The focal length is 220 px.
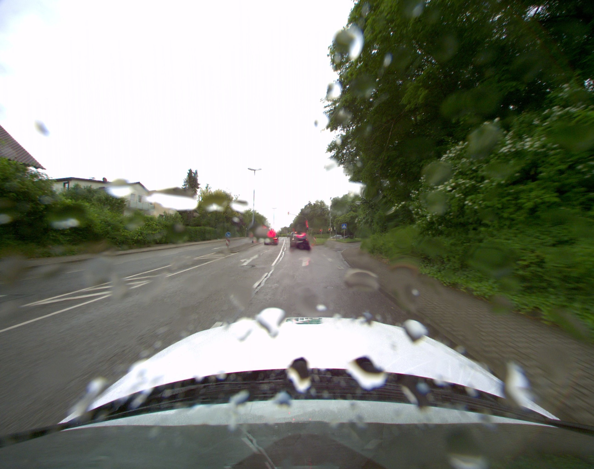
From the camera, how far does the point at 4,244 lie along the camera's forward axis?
11.3m

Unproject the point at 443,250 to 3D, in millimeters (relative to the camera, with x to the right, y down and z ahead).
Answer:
(4104, 484, 6430)

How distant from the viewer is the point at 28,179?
1103cm

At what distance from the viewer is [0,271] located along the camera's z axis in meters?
9.18

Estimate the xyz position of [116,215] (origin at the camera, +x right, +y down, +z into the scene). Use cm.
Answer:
(-1572, -147, 1888)

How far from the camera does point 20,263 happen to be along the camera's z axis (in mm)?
10898

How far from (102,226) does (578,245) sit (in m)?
24.2

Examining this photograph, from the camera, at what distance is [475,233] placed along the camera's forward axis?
6177 mm

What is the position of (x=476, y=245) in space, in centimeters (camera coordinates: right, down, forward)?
(454, 31, 575)

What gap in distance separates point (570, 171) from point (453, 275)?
10.3 feet

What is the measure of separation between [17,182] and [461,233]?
62.0 feet

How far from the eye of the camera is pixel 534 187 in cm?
476

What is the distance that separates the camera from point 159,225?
23.8m

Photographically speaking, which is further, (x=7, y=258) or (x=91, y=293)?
(x=7, y=258)

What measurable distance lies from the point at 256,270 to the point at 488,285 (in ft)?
25.2

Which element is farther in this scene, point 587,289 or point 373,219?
point 373,219

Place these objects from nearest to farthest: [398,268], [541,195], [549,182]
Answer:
[541,195] < [549,182] < [398,268]

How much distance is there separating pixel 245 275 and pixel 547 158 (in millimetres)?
8543

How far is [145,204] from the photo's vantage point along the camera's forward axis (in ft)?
125

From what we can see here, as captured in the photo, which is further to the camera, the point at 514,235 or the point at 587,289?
the point at 514,235

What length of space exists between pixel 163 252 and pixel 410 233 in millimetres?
18506

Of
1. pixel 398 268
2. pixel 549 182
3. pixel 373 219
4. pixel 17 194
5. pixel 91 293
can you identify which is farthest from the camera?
pixel 373 219

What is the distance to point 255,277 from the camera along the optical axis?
790 cm
